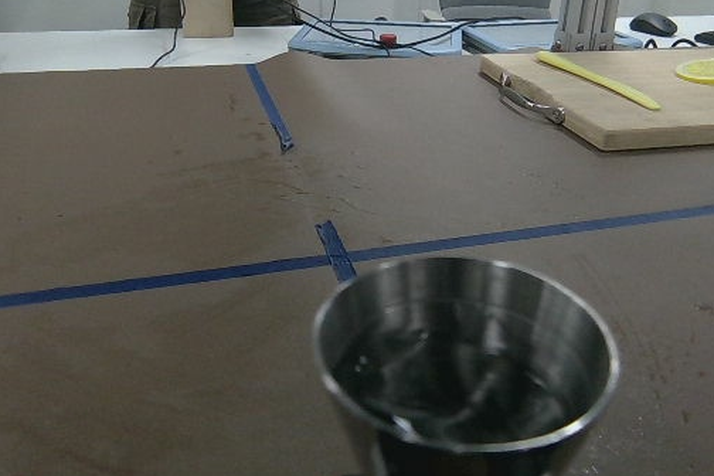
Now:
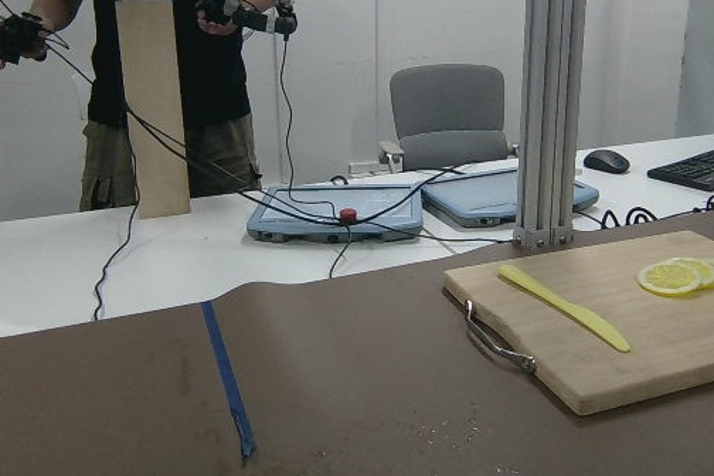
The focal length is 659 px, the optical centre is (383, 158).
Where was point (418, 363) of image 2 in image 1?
[451, 111]
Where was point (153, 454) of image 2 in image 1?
[200, 143]
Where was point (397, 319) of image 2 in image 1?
[432, 86]
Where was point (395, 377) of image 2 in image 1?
[428, 117]
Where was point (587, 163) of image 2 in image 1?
[633, 26]
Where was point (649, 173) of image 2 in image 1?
[697, 36]
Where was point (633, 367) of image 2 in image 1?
[661, 118]
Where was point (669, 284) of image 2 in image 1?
[706, 73]
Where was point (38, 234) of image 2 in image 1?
[88, 40]
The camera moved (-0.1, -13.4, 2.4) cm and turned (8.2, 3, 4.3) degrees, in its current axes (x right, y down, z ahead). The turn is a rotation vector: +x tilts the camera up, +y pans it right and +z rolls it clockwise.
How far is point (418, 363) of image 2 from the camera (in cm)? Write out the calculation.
Match in image 1: (451, 111)
Lens distortion: small
Without the rotation = (451, 111) rotated by (-8.2, -3, -4.3) degrees = (416, 202)
Shift in y = 202 − 363 = -161 px
Pixels from centre = 202 − 158 = 44 px
Depth = (focal length × move down − pixels from centre × move ahead) / shift = (659 × (-13.4) − 44 × 2.4) / (-161) = (-8830.6 − 105.6) / (-161) = -8936.2 / (-161) = 55.5 cm
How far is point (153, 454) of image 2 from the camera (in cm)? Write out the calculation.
Match in image 1: (200, 143)
Lens distortion: small
Without the rotation = (200, 143) rotated by (-8.2, -3, -4.3) degrees = (163, 254)
Shift in y = 254 − 454 = -200 px
Pixels from centre = 254 − 158 = 96 px
Depth = (focal length × move down − pixels from centre × move ahead) / shift = (659 × (-13.4) − 96 × 2.4) / (-200) = (-8830.6 − 230.4) / (-200) = -9061 / (-200) = 45.3 cm
